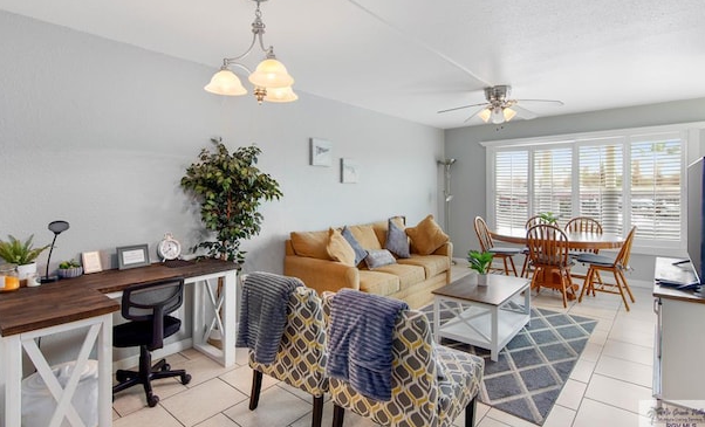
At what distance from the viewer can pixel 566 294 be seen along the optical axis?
179 inches

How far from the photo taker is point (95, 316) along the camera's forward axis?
5.99ft

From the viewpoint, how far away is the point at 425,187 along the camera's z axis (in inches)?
256

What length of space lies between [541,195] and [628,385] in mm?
3784

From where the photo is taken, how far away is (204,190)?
308cm

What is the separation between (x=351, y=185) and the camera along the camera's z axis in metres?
4.89

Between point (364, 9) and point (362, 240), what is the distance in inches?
114

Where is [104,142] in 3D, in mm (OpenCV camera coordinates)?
(-1849, -534, 2708)

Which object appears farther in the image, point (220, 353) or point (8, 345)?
point (220, 353)

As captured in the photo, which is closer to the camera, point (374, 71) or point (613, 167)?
point (374, 71)

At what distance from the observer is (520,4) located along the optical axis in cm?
219

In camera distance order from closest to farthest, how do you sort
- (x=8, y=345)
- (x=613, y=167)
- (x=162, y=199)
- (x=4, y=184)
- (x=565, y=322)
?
1. (x=8, y=345)
2. (x=4, y=184)
3. (x=162, y=199)
4. (x=565, y=322)
5. (x=613, y=167)

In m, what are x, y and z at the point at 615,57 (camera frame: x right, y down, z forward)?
(2.24, -1.33, 3.11)

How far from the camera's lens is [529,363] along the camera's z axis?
2929 millimetres

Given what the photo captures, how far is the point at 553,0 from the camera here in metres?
2.15

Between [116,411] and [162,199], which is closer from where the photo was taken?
[116,411]

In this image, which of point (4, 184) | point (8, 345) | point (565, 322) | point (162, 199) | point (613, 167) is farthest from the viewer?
point (613, 167)

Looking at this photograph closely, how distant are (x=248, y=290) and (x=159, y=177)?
1.50m

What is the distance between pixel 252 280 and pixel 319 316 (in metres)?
0.48

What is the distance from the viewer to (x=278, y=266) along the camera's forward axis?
3952 mm

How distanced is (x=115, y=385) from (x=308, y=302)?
171 cm

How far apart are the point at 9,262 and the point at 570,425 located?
352cm

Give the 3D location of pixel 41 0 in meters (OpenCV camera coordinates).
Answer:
(-1.87, -1.28, 2.18)
